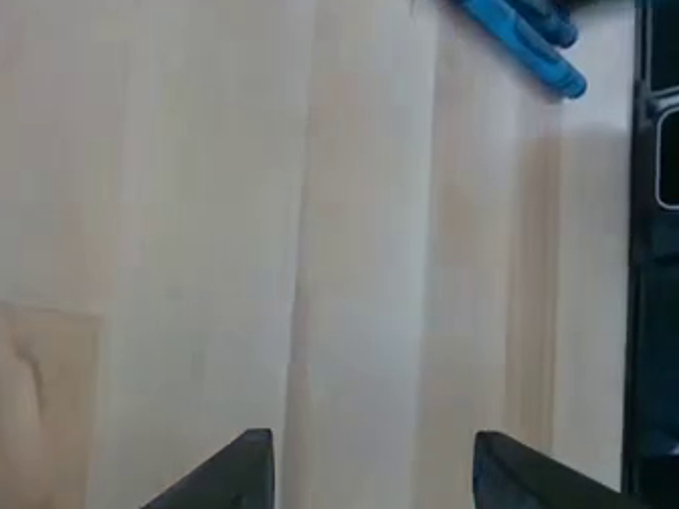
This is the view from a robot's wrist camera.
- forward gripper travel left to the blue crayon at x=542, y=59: 13.9 cm
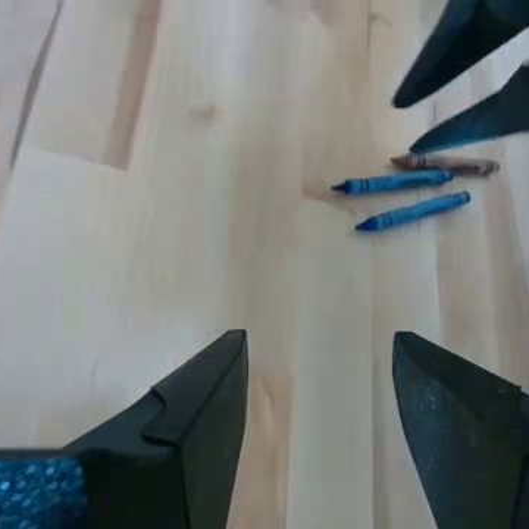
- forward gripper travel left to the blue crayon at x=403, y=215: 17.2 cm
